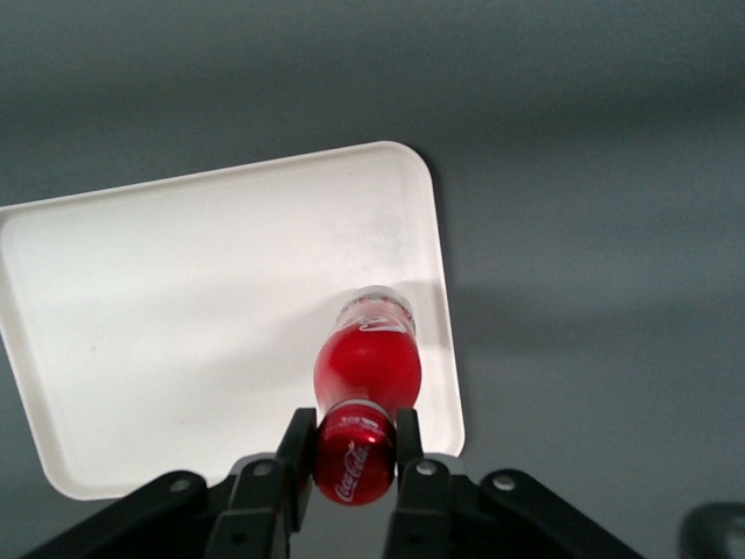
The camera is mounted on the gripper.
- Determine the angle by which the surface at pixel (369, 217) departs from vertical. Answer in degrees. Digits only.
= 89
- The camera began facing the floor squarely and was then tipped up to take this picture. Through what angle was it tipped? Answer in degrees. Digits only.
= 12
